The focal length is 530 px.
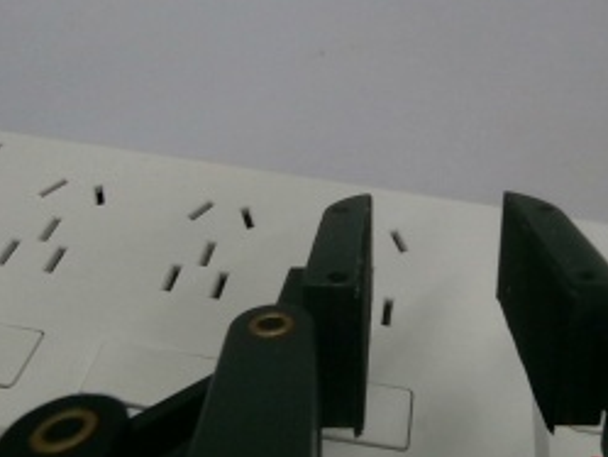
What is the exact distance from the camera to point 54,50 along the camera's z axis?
9.89 inches

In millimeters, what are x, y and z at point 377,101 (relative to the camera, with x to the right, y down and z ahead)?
(32, -55, 227)

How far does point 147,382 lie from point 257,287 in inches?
1.32

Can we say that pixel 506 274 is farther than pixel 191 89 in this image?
No

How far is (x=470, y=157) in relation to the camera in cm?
20.5

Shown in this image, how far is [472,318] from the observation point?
5.29 inches

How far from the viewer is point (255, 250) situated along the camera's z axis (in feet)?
0.490

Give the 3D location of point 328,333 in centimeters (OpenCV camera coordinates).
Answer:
(0.4, 1.5, 7.7)

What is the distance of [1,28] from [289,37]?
0.131 m

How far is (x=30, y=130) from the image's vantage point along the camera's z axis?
0.219m

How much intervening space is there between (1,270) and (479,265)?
12.5 centimetres

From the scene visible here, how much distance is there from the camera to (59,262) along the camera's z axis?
0.487 ft

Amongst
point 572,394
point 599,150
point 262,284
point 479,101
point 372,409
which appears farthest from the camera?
point 479,101

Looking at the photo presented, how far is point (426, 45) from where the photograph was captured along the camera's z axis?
10.00 inches

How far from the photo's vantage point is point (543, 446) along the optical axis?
0.113 meters

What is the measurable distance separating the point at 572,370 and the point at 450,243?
0.261ft

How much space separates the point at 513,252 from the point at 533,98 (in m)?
0.163

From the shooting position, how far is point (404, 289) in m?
0.140

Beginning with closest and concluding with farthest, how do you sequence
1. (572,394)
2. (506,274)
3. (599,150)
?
(572,394) → (506,274) → (599,150)

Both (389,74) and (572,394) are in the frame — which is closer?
(572,394)

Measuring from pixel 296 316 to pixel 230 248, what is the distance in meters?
0.079

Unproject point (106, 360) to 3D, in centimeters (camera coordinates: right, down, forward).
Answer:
(-4.4, 3.0, 13.0)
